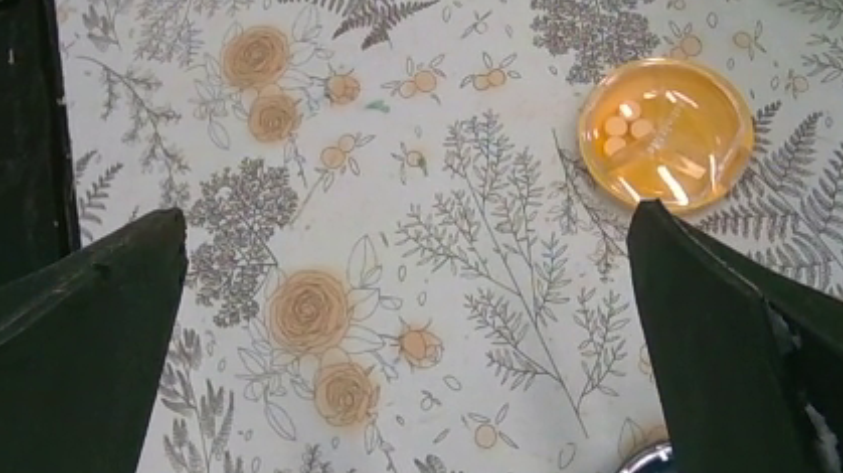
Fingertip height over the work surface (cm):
21
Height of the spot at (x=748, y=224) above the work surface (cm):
0
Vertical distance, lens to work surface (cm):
35
